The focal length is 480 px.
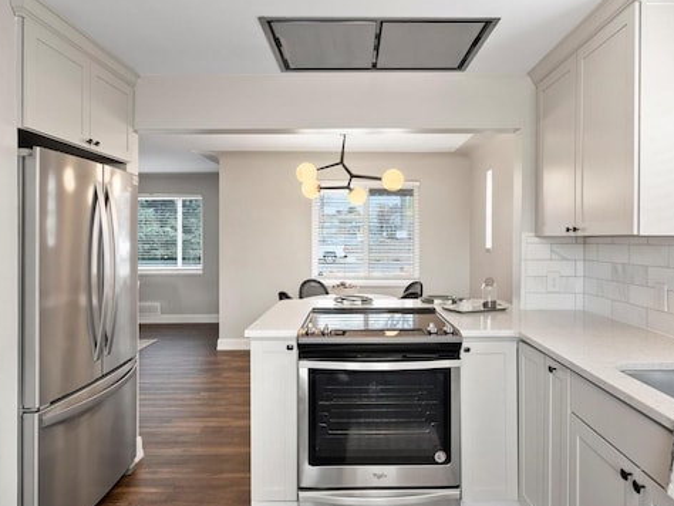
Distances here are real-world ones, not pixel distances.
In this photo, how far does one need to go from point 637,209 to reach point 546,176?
3.18ft

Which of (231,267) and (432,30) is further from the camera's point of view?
(231,267)

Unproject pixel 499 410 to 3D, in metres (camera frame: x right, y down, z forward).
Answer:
(0.83, 0.79, 2.44)

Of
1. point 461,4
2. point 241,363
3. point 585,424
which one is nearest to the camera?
point 585,424

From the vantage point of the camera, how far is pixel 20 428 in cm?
216

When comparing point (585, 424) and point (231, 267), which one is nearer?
point (585, 424)

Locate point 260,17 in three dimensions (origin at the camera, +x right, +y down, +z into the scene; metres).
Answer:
(-0.35, -1.09, 2.20)

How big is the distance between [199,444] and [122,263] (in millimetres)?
1485

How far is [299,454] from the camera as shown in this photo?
242cm

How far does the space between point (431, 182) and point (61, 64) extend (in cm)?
486

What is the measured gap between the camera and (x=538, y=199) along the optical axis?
2.95 meters

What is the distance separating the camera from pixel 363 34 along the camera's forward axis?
235 cm

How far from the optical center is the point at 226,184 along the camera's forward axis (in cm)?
645

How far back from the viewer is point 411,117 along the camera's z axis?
2947 mm

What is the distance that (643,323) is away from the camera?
2.36 metres

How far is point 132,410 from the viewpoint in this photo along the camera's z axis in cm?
307

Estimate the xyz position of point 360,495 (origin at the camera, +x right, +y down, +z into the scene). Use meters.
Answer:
(0.12, 1.16, 2.38)

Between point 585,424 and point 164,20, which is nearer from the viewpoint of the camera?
point 585,424

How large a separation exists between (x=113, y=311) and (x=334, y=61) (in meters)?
1.84

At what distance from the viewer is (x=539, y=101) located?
2.87 m

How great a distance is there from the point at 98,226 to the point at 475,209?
15.2 feet

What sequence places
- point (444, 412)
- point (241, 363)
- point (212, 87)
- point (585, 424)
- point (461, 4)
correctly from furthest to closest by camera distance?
point (241, 363), point (212, 87), point (444, 412), point (461, 4), point (585, 424)

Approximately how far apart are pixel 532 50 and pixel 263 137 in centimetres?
338
